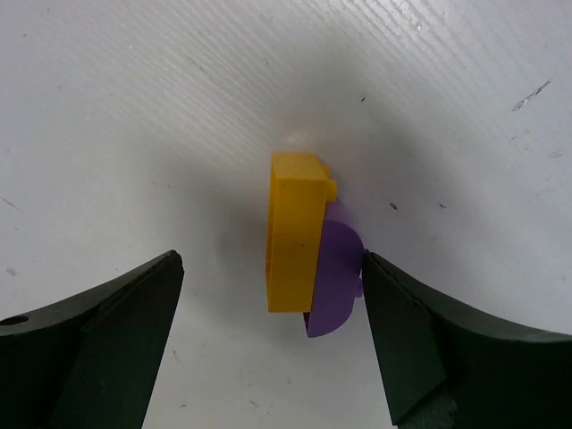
I'm trying to tell which is farther from the camera, the yellow brick or pixel (x=455, y=405). Not visible? Then just say 'None'.

yellow brick

Please verify whether the lens is less than 4 inches from pixel (x=28, y=106).

no

Locate the rounded purple brick and estimate the distance from the camera (inches). Not visible? Then just say 'None'.

(x=338, y=277), 5.9 inches

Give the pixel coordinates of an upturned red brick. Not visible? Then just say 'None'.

None

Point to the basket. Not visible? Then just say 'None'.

None

Measure pixel (x=52, y=230) to pixel (x=184, y=180), straight line. Use inches. Digits only.

3.6

